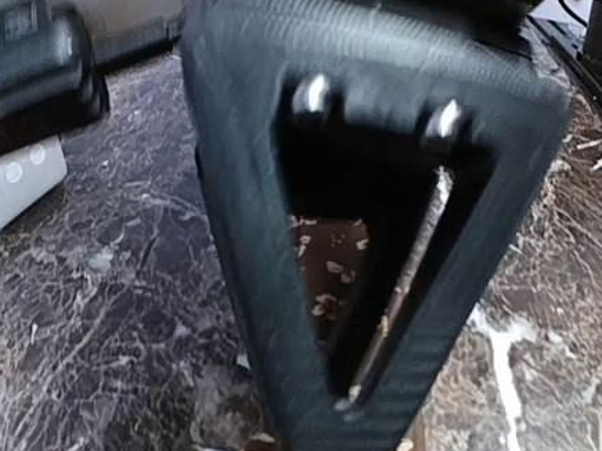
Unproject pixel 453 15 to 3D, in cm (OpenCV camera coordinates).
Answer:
(2.5, -3.5, 7.1)

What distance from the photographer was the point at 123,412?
12.1 centimetres

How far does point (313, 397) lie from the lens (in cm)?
7.2

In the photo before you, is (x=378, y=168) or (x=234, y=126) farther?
(x=378, y=168)

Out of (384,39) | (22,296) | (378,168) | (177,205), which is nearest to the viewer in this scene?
(384,39)

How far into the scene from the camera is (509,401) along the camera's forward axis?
0.396 feet

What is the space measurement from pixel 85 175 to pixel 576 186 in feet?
0.805

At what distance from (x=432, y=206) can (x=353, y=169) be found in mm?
19

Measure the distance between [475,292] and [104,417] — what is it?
0.347 feet

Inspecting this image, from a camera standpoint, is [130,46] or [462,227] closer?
[462,227]

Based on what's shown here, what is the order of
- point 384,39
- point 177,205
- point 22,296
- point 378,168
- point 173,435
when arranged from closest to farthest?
1. point 384,39
2. point 378,168
3. point 173,435
4. point 22,296
5. point 177,205

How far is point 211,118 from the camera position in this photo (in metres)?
0.067

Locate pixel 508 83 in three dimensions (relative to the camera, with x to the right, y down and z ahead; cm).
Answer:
(3.3, -2.3, 6.9)

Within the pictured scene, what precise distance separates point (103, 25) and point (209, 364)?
0.098 meters

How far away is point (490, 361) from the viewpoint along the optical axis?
0.433ft

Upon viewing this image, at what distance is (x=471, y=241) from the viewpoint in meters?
0.074

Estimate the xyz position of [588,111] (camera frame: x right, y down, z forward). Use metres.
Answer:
(0.198, -0.083, 0.282)

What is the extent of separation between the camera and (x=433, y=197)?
94 mm

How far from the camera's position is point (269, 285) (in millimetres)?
71

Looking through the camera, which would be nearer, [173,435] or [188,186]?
[173,435]

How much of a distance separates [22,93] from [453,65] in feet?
0.266

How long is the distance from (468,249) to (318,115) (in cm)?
3.2

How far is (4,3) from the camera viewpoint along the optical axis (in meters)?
0.082
